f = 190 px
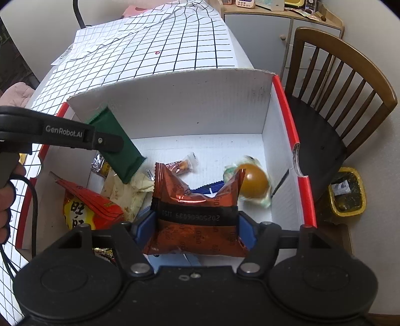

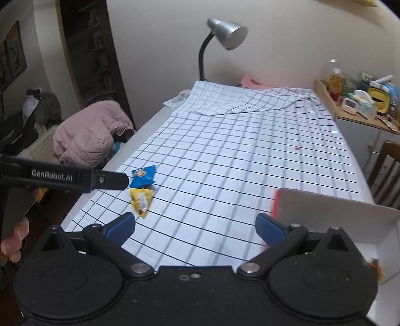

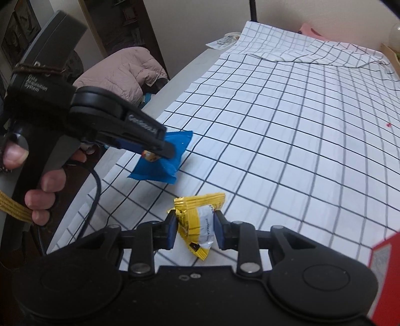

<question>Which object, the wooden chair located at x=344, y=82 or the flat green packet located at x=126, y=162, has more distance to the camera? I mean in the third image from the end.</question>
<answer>The wooden chair is more distant.</answer>
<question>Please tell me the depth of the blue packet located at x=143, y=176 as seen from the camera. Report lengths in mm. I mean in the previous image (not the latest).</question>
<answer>Depth: 438 mm.</answer>
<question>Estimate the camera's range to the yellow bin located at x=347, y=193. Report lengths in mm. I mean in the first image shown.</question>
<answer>About 693 mm from the camera.</answer>
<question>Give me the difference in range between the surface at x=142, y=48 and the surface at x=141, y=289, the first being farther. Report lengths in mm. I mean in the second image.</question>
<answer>The surface at x=142, y=48 is farther by 937 mm.</answer>
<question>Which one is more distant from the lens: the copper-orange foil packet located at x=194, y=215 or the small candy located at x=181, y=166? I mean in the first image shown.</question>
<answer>The more distant is the small candy.</answer>
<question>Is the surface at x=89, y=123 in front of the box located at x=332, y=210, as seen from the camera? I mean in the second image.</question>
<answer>No.</answer>
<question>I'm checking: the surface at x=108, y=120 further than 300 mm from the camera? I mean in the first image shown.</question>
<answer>No.</answer>
